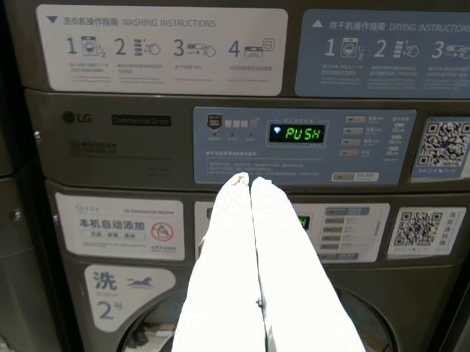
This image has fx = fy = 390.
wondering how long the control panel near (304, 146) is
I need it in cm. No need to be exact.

28

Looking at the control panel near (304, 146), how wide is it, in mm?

101

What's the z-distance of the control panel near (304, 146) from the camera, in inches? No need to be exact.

20

